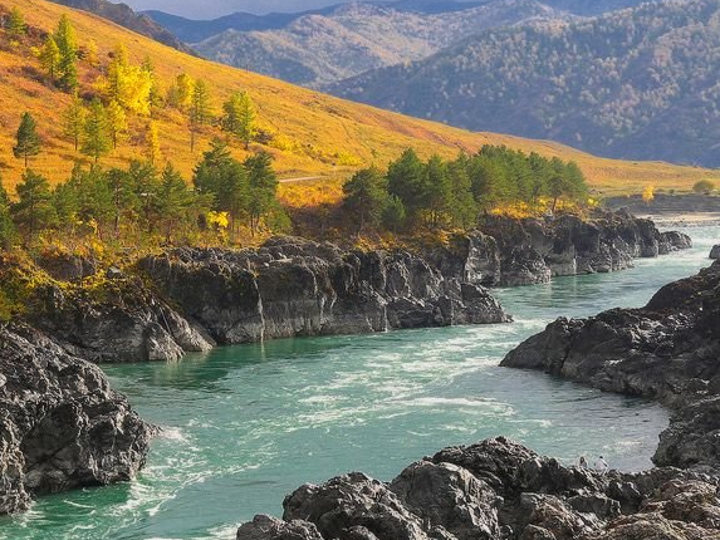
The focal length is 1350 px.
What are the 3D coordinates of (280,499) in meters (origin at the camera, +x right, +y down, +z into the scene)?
(-3.80, 11.01, 63.99)

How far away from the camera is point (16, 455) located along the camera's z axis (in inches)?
2497

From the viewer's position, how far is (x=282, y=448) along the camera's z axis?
7564 cm

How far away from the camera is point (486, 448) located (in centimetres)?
5431

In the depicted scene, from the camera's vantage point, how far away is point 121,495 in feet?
218

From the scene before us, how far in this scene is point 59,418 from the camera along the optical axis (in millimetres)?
68014

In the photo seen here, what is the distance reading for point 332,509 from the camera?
40.7 metres

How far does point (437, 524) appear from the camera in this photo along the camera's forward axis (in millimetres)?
46394

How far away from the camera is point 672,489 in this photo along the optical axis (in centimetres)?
4028

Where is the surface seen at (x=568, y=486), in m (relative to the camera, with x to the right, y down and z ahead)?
(8.02, 8.40, 52.37)

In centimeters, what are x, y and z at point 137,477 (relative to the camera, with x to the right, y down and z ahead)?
(-1174, 1097, 6999)

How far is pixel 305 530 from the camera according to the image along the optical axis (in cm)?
3865
